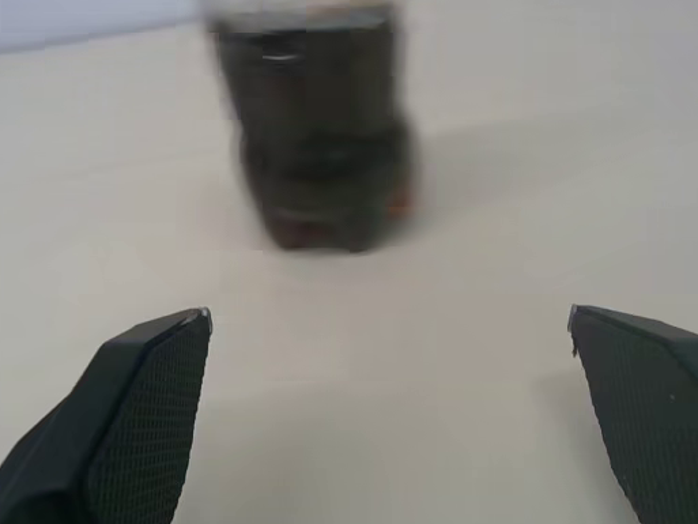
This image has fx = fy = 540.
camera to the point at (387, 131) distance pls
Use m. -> 0.168 m.
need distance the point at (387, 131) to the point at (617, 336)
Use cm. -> Estimated: 10.2 cm.
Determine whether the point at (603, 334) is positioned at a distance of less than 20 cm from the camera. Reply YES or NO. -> YES
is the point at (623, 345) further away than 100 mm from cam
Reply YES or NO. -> NO
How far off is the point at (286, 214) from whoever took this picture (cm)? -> The point at (286, 214) sits about 17.2 cm away.
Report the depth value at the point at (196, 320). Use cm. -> 9.5 cm.
